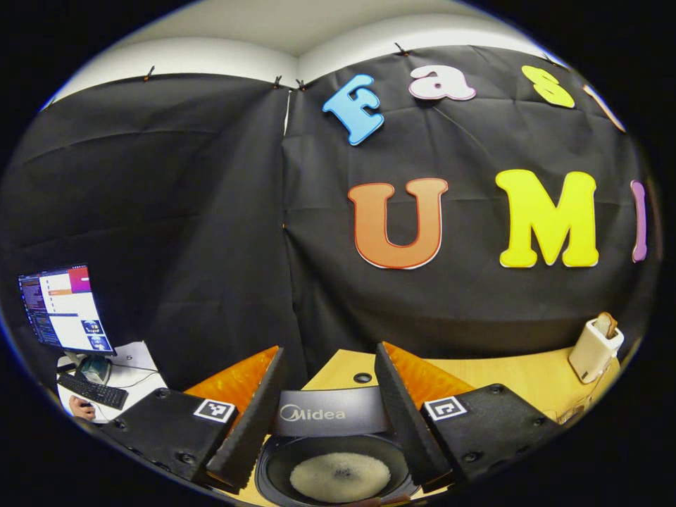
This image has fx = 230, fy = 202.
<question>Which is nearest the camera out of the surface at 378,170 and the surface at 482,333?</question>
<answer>The surface at 482,333 is nearer.</answer>
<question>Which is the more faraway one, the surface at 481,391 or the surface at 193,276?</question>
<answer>The more distant is the surface at 193,276.</answer>
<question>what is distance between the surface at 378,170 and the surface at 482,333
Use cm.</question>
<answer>65.5cm</answer>
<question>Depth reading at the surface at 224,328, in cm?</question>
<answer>The depth is 70.0cm.</answer>
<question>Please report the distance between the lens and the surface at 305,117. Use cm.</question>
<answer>About 76.4cm.</answer>
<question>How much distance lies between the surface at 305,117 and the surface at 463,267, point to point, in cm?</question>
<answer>~86.4cm</answer>
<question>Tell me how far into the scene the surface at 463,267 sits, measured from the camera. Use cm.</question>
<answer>The surface at 463,267 sits about 53.9cm away.</answer>
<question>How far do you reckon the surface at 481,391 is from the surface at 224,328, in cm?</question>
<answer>Looks like 83.3cm.</answer>
